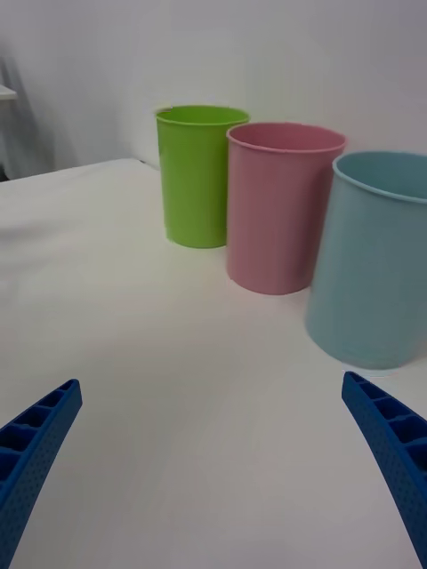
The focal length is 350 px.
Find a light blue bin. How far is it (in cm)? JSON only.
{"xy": [369, 285], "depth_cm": 36.8}
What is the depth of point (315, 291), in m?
0.45
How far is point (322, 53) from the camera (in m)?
0.52
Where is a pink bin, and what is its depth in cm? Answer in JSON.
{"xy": [277, 188], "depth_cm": 44.9}
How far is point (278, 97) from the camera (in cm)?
60.9
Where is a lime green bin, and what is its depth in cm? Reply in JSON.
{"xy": [193, 153], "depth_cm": 55.6}
